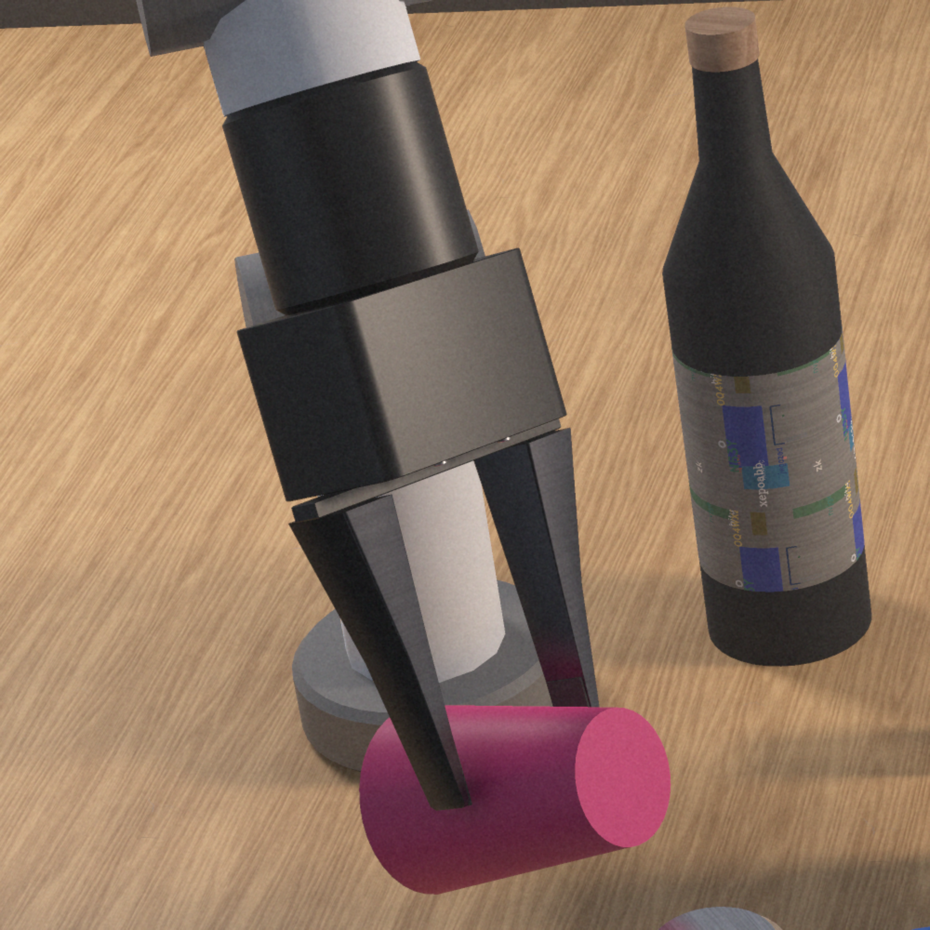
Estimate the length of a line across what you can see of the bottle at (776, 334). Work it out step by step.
True size ≈ 7.5 cm
Endpoints: (672, 346), (842, 327)
Apparent size = √((842 - 672)² + (346 - 327)²) = 171 px
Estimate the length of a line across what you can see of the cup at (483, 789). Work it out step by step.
True size ≈ 11.4 cm
Endpoints: (362, 818), (663, 748)
Apparent size = √((663 - 362)² + (818 - 748)²) = 309 px
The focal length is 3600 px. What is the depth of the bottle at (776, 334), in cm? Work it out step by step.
Depth = focal length × true size / apparent size = 3600 × 7.5 / 171 = 157.9 cm
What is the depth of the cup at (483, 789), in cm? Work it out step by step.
Depth = focal length × true size / apparent size = 3600 × 11.4 / 309 = 132.8 cm
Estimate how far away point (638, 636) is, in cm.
167.8
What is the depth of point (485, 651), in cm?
161.0
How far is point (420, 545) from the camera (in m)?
1.568
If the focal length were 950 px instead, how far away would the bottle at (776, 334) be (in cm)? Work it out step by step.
Depth = focal length × true size / apparent size = 950 × 7.5 / 171 = 41.7 cm
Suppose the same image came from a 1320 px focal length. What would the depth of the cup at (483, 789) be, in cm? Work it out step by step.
Depth = focal length × true size / apparent size = 1320 × 11.4 / 309 = 48.7 cm
